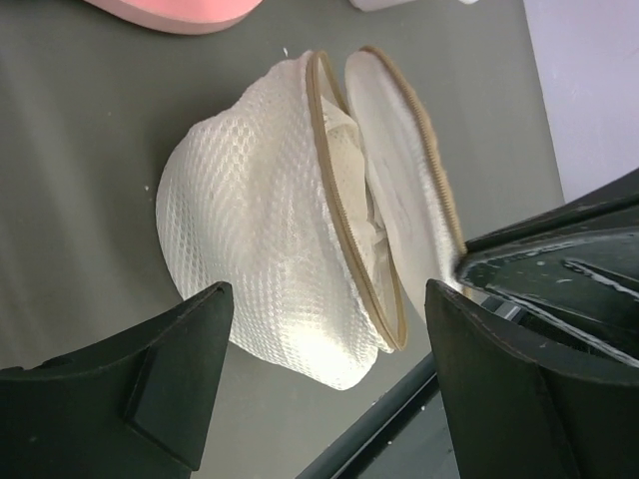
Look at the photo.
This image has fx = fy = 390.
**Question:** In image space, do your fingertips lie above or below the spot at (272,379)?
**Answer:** In the photo, the fingertips are above the spot at (272,379).

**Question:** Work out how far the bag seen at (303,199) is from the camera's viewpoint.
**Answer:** It's roughly 16.6 cm from the lens.

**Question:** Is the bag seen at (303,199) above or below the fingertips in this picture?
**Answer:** In the picture, the bag seen at (303,199) is above the fingertips.

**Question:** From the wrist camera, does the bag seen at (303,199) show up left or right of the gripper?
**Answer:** Left, no doubt.

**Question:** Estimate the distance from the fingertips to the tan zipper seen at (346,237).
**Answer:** Looks like 2.3 cm.

